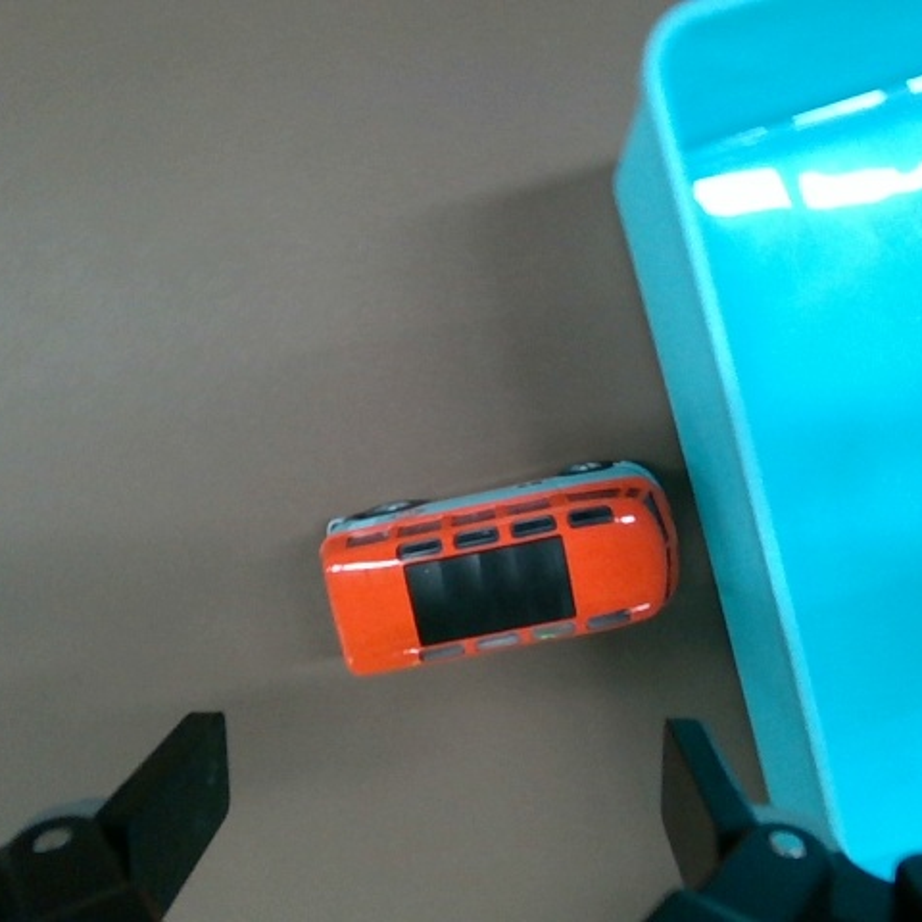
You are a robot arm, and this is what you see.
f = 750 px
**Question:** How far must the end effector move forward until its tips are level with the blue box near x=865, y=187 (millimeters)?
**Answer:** Around 125mm forward.

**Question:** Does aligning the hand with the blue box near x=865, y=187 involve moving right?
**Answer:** Yes

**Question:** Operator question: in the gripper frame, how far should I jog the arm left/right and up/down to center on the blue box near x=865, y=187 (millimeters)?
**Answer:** Shift 147mm right and 148mm up.

